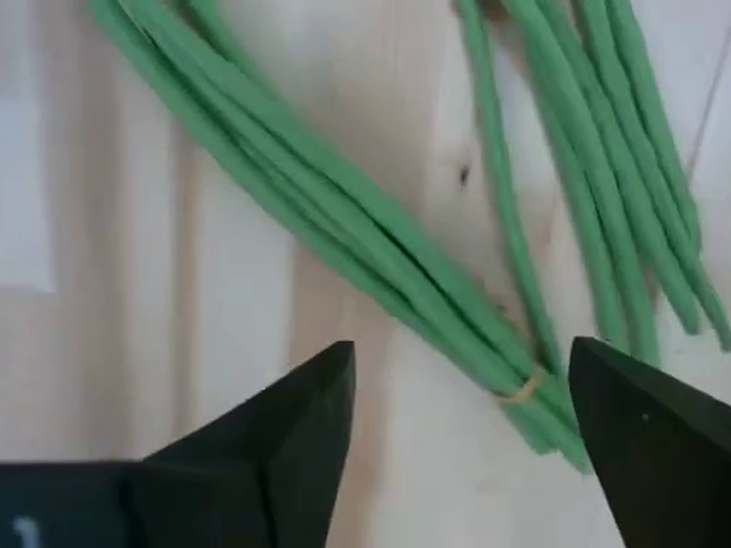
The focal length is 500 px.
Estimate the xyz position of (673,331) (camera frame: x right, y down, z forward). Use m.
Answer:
(0.116, 0.022, 0.173)

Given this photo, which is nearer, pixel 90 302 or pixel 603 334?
pixel 603 334

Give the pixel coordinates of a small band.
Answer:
[517,398]

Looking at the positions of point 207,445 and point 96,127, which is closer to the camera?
point 207,445

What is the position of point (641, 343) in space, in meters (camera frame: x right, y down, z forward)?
(0.104, 0.026, 0.174)

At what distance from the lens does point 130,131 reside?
176 mm

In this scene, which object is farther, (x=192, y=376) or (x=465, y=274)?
(x=192, y=376)

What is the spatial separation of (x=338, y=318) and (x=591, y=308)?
0.09 meters

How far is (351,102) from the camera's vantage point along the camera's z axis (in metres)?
0.17

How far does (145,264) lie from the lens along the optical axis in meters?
0.19

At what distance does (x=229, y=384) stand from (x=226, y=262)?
0.165ft

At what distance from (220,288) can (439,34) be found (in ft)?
0.39

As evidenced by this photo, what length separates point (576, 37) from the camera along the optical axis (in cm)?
14.8

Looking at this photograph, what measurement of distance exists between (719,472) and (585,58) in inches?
5.28

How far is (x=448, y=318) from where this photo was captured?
0.577 ft

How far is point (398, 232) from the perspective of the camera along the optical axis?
0.557 ft

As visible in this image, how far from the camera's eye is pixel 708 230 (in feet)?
0.53

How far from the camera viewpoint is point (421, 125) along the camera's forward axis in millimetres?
164
